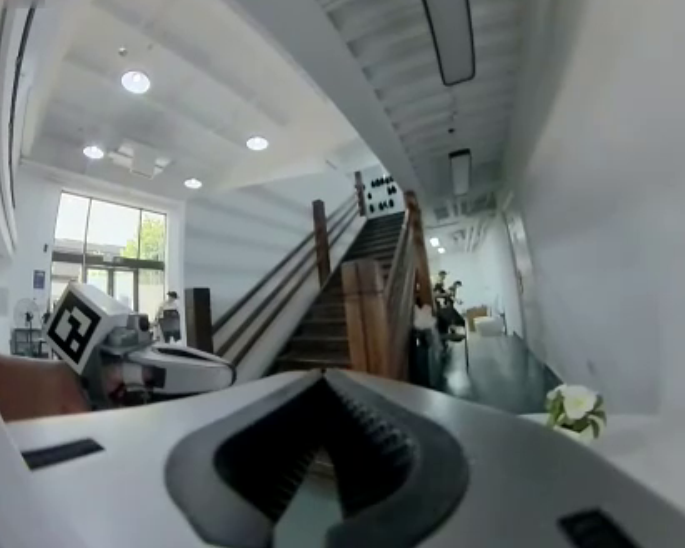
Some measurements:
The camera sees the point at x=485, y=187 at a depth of eleven feet.
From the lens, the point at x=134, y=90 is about nine feet away.
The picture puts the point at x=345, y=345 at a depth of eight feet.
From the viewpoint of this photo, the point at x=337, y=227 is fifteen feet away.
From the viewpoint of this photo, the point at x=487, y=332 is fifteen feet away.
